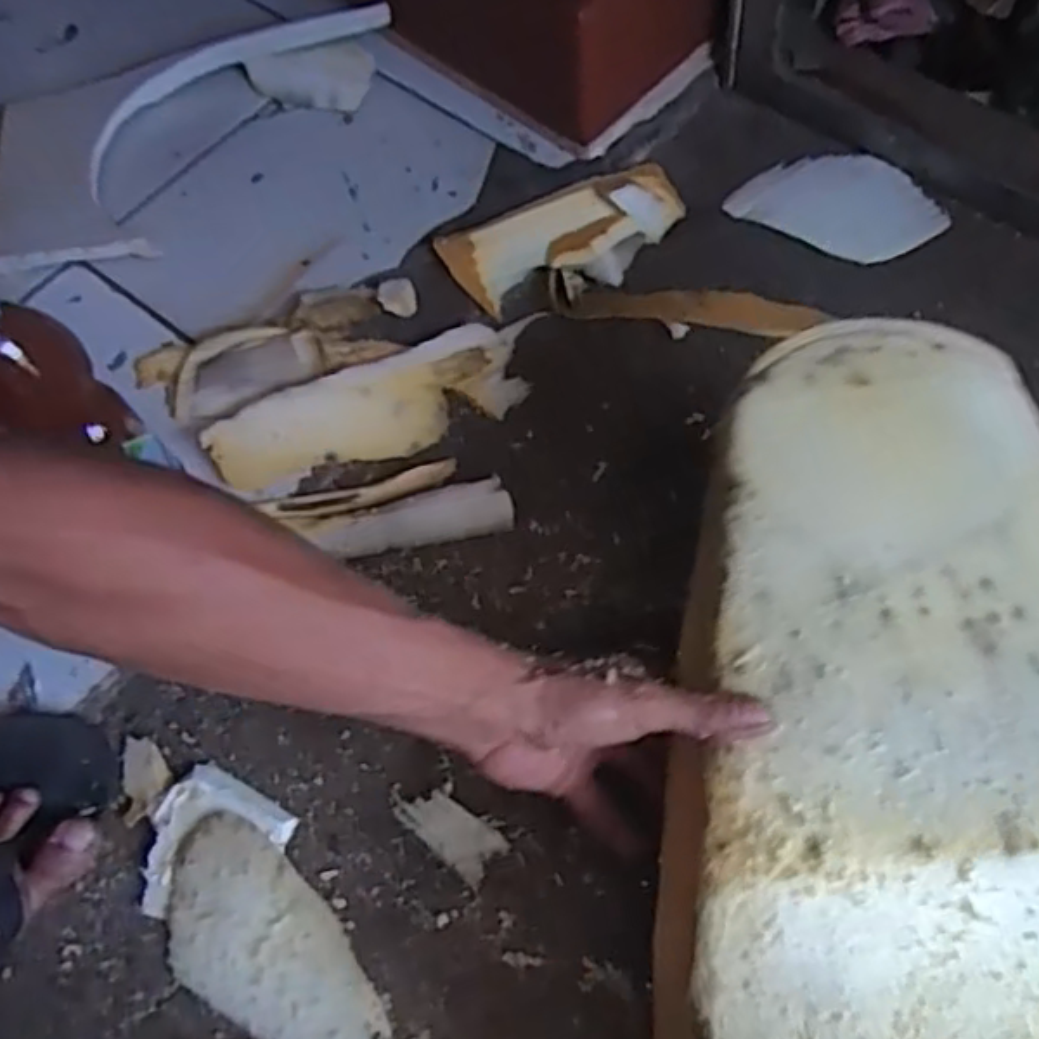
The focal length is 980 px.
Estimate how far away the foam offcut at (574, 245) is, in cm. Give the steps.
Edges: (460, 287), (683, 200)
True span ≈ 19.4 cm
Span in the image = √((683 - 460)² + (287 - 200)²) = 239 px
Distance = focal length × true span / span in the image = 980 × 19.4 / 239 = 79.5 cm
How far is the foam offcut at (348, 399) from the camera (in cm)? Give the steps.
Edges: (199, 441), (534, 320)
True span ≈ 26.1 cm
Span in the image = √((534 - 199)² + (441 - 320)²) = 356 px
Distance = focal length × true span / span in the image = 980 × 26.1 / 356 = 71.8 cm
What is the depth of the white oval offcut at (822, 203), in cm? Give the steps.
Edges: (722, 206), (949, 226)
True span ≈ 19.0 cm
Span in the image = √((949 - 722)² + (226 - 206)²) = 228 px
Distance = focal length × true span / span in the image = 980 × 19.0 / 228 = 81.7 cm
